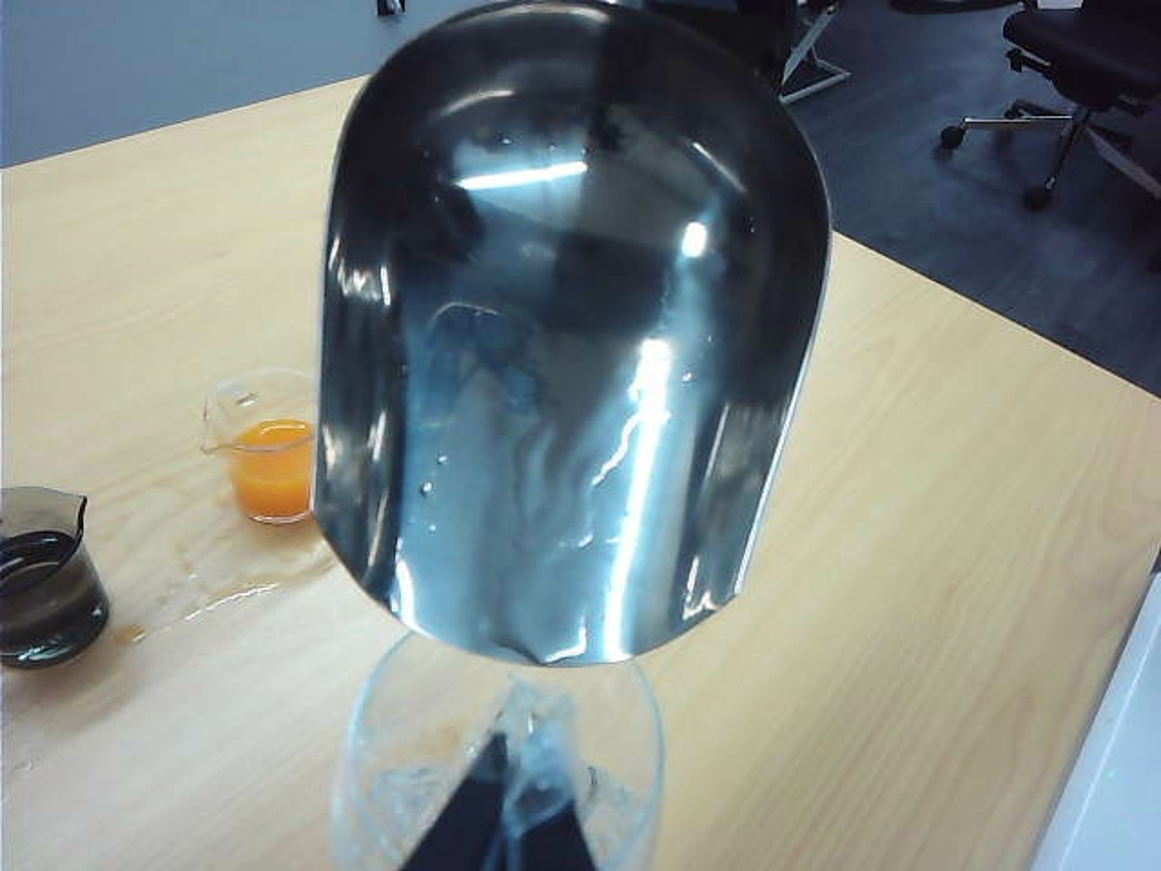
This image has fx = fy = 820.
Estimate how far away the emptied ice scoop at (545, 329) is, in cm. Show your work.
Physical size: about 12.1 cm
Edge pixels: (324, 302), (804, 362)
Apparent size = sqrt((804 - 324)^2 + (362 - 302)^2) = 484 px
Distance = focal length * physical size / apparent size = 820 * 12.1 / 484 = 20.5 cm
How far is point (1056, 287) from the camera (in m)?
2.290
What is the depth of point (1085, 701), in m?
0.432
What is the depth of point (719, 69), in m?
0.218
